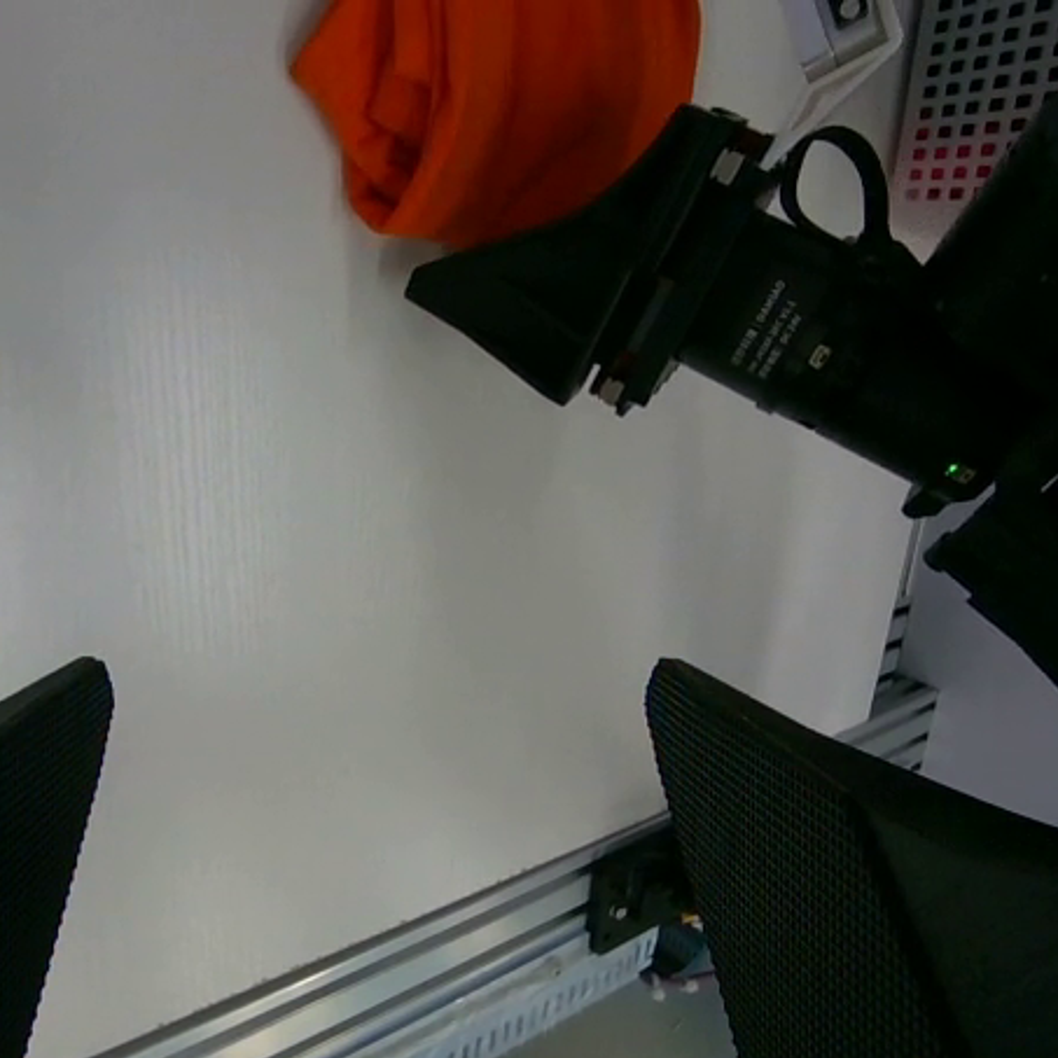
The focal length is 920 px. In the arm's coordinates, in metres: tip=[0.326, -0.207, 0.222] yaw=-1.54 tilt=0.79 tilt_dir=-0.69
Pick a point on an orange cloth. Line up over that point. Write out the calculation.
Orange cloth: at (484, 117)
Spot straight below the gripper: (41, 464)
Error right in the image: about 0.149 m
Error up in the image: about 0.114 m
Image right, in the arm's axes = (cos(yaw), sin(yaw)) = (cos(-1.54), sin(-1.54)) = (0.031, -1.000)
Image up, in the arm's axes = (-sin(yaw), cos(yaw)) = (1.000, 0.031)
Move = error right * image right + error up * image up = 0.149 * (0.031, -1.000) + 0.114 * (1.000, 0.031) = (0.119, -0.145) m
Target = tip + move = (0.326, -0.207) + (0.119, -0.145) = (0.445, -0.352) m
Distance to move = sqrt(0.119^2 + (-0.145)^2) = 0.188 m
Already lined up (within 0.02 m)? 0.188 >= 0.02, so no
